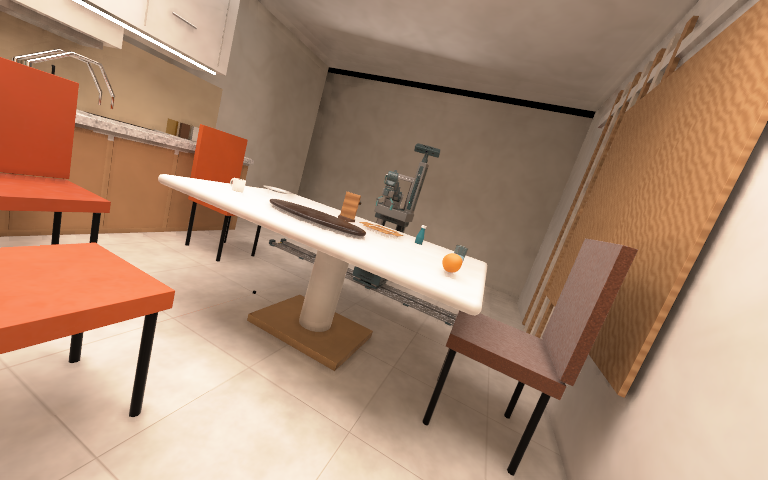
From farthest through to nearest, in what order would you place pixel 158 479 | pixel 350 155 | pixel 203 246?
pixel 350 155 > pixel 203 246 > pixel 158 479

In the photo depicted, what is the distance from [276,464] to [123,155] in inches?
105.31

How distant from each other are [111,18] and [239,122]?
6.195ft

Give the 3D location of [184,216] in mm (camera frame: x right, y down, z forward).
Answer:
(-2097, -247, 2985)

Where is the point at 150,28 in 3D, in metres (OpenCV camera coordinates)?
(-1.886, -1.708, 2.293)

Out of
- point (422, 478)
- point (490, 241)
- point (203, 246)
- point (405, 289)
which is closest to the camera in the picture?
point (422, 478)

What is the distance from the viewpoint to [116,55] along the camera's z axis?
8.238 ft

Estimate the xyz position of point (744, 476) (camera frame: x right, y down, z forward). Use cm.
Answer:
(84.9, 55.7, 66.8)

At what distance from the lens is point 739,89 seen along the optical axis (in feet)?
3.61

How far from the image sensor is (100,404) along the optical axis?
1.05m

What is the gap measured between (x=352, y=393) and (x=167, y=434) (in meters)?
0.78

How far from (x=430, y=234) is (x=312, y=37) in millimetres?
3577

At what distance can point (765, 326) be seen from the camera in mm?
744

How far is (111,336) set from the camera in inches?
54.07

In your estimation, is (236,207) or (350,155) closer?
(236,207)

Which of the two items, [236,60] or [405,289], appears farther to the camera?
[236,60]

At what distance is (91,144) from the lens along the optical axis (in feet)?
7.07

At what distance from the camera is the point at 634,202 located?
161.3 cm

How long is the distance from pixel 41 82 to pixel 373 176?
13.812 feet

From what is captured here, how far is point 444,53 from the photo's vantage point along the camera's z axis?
11.560 feet

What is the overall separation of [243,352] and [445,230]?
4.00m

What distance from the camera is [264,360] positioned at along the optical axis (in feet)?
5.01

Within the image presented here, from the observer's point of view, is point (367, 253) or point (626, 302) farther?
point (626, 302)
